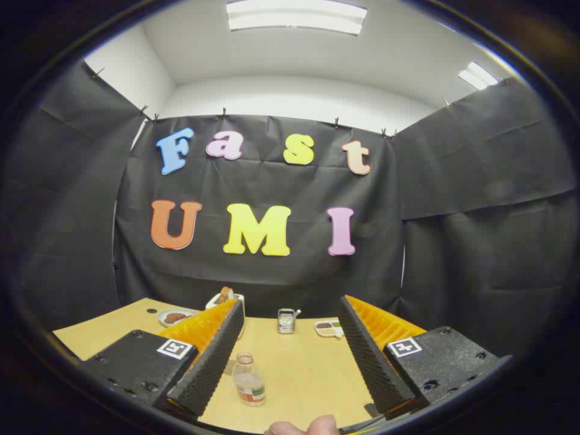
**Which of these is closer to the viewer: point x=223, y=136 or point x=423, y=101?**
point x=223, y=136

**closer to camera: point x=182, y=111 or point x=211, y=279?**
point x=211, y=279

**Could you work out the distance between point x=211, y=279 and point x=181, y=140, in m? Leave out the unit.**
1.080

